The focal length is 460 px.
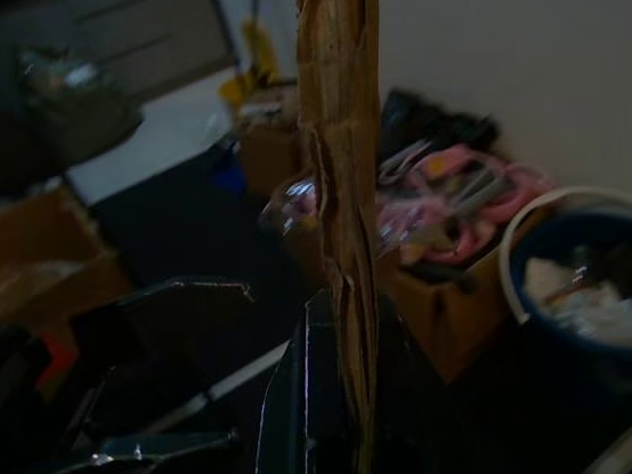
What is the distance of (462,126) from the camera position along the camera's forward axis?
995 millimetres

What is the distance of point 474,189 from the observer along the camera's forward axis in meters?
0.842

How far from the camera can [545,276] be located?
2.680ft

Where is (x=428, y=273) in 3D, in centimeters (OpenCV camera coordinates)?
(19.0, 6.2, 79.5)

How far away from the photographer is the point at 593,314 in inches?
28.35

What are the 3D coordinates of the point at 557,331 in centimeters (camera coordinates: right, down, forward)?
(35.6, 14.0, 69.5)

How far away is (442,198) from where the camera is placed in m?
0.857

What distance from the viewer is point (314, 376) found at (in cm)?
7.1

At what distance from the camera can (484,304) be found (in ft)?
2.661

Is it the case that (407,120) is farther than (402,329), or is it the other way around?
(407,120)

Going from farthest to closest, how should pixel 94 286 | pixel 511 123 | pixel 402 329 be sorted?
1. pixel 511 123
2. pixel 94 286
3. pixel 402 329

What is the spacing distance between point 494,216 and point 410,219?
145 mm

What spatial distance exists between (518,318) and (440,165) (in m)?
0.304

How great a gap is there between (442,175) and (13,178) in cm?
80.7

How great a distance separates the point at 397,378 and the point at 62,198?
34.37 inches

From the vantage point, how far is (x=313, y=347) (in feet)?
0.252

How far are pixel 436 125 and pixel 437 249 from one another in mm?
322

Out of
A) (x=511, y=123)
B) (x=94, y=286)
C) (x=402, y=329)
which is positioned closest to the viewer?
(x=402, y=329)

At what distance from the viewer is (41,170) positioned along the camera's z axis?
0.878m

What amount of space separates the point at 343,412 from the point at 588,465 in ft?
2.994

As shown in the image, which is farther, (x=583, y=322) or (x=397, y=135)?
(x=397, y=135)

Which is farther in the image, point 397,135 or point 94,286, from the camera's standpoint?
point 397,135

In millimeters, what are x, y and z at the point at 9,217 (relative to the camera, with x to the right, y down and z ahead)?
(-532, -34, 797)
